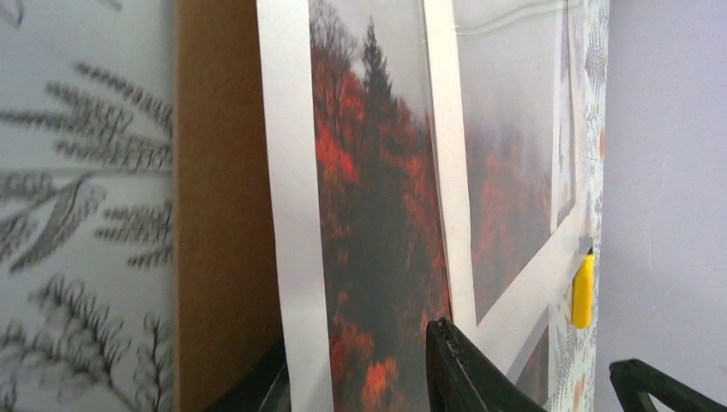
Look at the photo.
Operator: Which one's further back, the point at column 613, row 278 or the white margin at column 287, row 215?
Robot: the point at column 613, row 278
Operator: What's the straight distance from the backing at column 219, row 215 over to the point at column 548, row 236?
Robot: 28.4 centimeters
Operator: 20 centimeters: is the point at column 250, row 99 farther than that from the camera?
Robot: no
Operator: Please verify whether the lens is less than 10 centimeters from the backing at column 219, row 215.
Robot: yes
